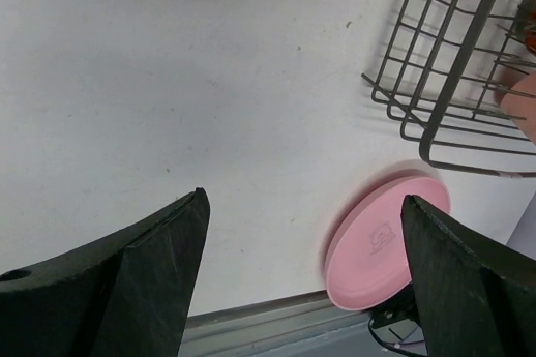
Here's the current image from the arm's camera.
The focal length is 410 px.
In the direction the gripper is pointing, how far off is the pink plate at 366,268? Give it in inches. 5.6
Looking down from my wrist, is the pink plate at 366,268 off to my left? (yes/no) no
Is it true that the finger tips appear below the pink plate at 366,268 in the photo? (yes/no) no
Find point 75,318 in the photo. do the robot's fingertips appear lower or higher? higher
